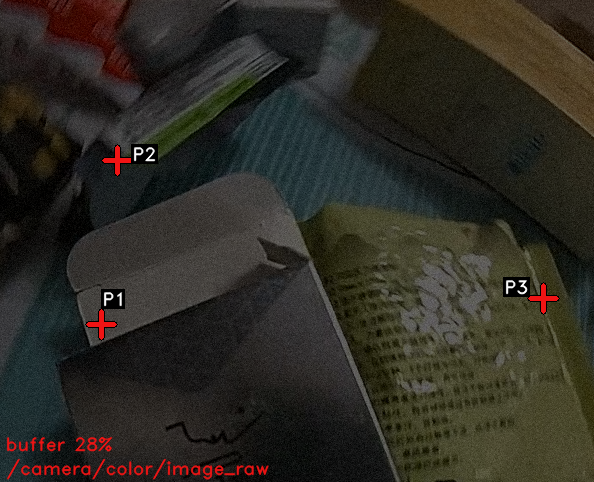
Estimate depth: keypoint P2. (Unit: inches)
approximately 4.9 inches
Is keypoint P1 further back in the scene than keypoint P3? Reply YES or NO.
NO
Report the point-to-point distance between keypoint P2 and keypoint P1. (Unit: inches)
approximately 1.6 inches
